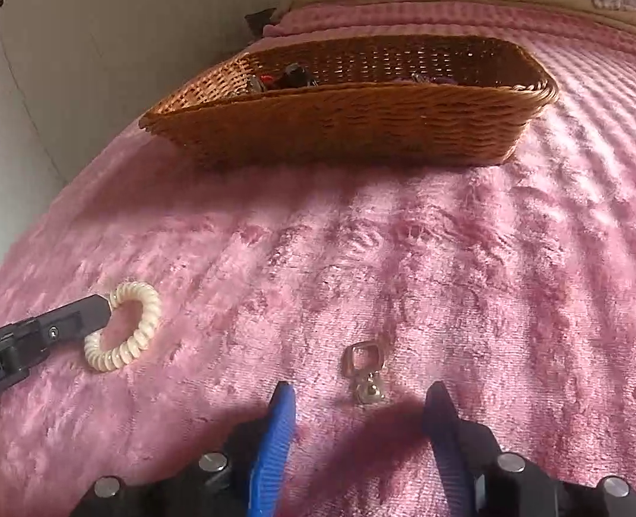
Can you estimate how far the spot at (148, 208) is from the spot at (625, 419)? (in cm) 31.5
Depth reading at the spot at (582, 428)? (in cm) 9.2
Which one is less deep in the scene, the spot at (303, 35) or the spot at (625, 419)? spot at (625, 419)
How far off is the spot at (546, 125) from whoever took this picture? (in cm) 24.9
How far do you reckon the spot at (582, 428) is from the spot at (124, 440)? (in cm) 18.2
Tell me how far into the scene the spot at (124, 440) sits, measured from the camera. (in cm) 12.9
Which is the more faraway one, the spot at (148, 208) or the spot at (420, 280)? spot at (148, 208)
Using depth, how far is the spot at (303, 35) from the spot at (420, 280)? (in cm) 81.7
